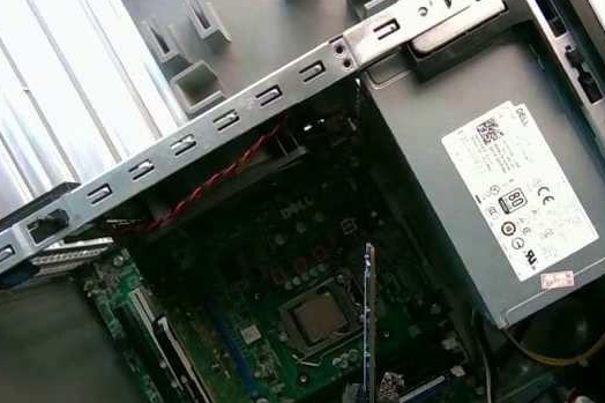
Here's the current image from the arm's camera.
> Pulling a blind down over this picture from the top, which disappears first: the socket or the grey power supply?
the grey power supply
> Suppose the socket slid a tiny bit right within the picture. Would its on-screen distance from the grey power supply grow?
no
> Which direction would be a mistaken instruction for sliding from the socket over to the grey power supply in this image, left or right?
left
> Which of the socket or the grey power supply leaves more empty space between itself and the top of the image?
the socket
